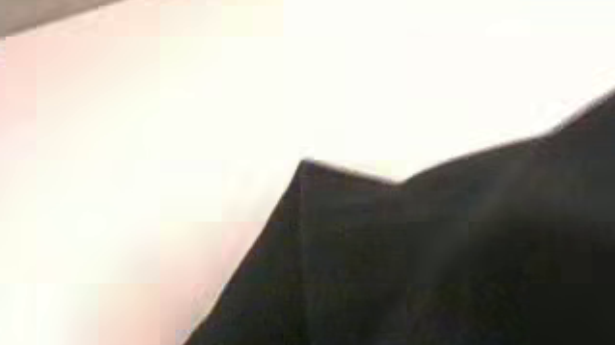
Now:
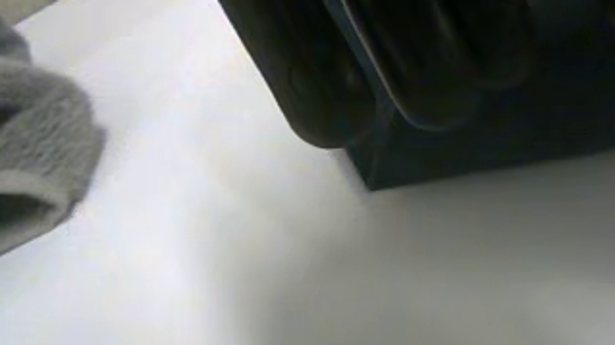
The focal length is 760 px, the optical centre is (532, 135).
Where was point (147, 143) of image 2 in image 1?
out of view
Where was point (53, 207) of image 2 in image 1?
out of view
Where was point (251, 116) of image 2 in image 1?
[46, 279]
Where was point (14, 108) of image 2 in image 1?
out of view
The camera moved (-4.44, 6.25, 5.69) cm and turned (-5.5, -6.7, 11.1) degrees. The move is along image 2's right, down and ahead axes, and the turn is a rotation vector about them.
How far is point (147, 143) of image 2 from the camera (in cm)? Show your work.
In image 1: out of view, so can't triangulate
Estimated depth ≈ 25.8 cm
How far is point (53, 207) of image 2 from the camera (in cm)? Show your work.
In image 1: out of view, so can't triangulate
Estimated depth ≈ 23.1 cm
